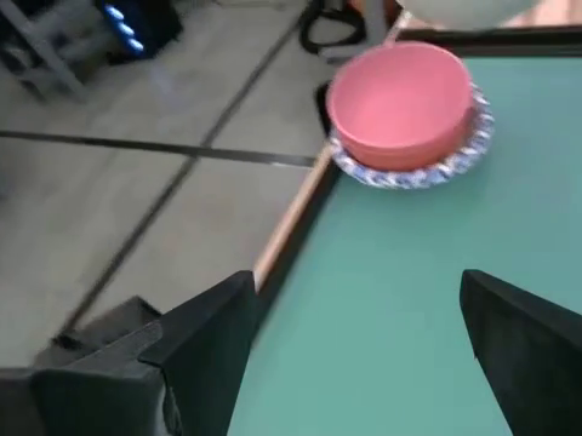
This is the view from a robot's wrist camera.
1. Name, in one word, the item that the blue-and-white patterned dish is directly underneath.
Bowl
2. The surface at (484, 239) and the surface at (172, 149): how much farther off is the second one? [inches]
62.2
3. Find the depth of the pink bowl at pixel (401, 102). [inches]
17.5
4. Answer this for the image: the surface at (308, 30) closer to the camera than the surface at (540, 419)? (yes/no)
no
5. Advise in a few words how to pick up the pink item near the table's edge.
Grip its rim gently
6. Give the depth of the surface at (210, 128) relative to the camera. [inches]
76.9
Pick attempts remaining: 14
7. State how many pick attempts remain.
14 pick attempts
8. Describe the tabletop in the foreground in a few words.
A smooth green table surface
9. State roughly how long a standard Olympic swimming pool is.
A standard Olympic swimming pool is 50 metres long.
